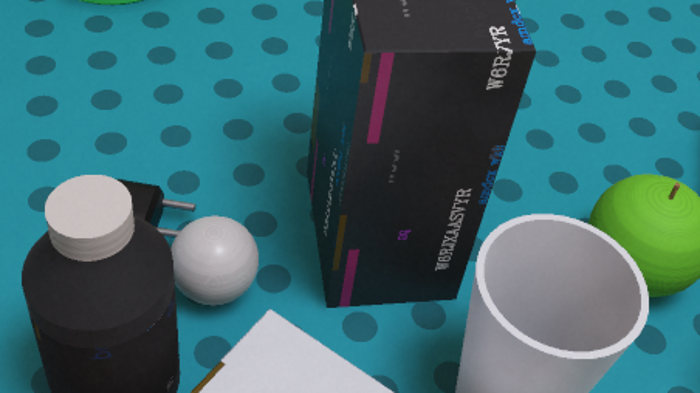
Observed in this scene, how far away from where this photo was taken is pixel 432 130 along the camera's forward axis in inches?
14.34

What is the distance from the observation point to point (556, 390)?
0.352 meters

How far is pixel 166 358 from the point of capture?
381mm

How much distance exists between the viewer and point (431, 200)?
1.308 ft

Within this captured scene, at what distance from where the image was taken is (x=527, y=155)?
1.767ft

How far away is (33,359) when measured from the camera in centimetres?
42.0

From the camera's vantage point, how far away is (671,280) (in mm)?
443
